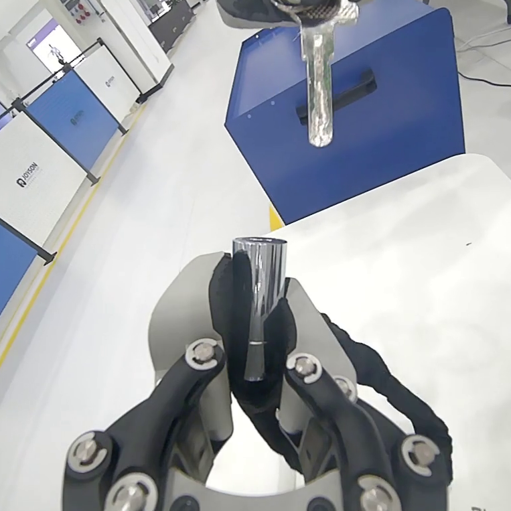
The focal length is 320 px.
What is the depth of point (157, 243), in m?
2.28
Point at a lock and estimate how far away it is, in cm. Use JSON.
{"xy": [260, 288], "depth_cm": 10.4}
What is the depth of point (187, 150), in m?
3.10
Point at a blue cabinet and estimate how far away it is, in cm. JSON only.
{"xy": [355, 129], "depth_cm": 59.7}
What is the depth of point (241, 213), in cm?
195.3
